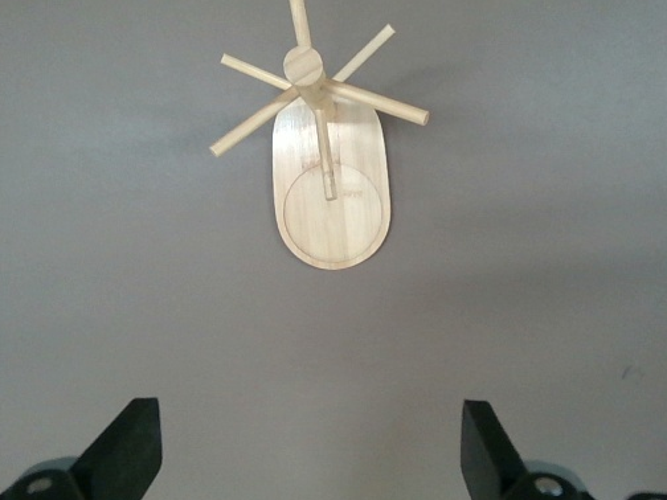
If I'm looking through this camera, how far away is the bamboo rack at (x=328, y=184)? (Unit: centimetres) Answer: 54.5 centimeters
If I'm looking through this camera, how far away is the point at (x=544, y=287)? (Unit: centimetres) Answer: 62.9 centimeters
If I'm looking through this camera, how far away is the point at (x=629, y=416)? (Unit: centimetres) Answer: 65.3 centimeters
